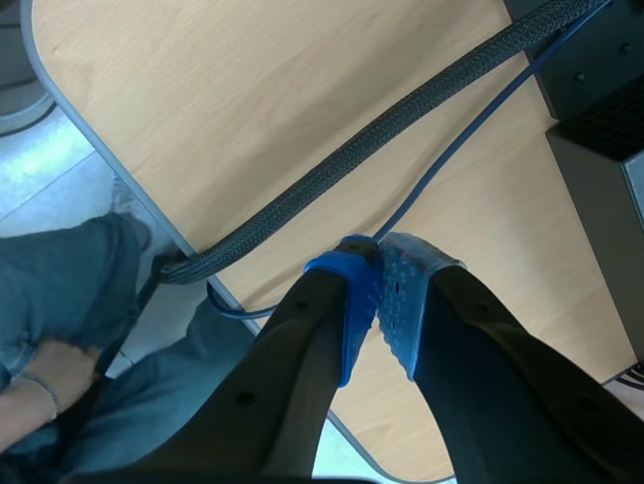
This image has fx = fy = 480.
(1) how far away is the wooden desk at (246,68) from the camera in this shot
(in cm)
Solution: Depth: 27.1 cm.
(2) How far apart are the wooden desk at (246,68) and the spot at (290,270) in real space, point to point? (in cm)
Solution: 13.1 cm or so.
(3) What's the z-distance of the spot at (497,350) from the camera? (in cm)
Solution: The depth is 7.7 cm.
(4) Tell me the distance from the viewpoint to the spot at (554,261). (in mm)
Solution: I'd say 340 mm.
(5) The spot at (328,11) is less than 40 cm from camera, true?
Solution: Yes.
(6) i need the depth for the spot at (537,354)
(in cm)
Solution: The spot at (537,354) sits about 7.5 cm away.
